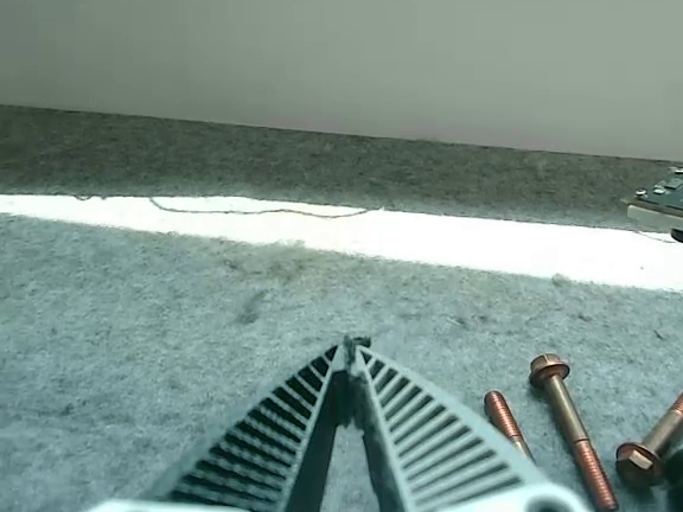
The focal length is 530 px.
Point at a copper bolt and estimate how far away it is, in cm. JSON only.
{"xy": [549, 370], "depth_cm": 26.5}
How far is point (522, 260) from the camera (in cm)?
35.3
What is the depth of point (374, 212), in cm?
38.2
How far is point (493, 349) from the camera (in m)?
0.292
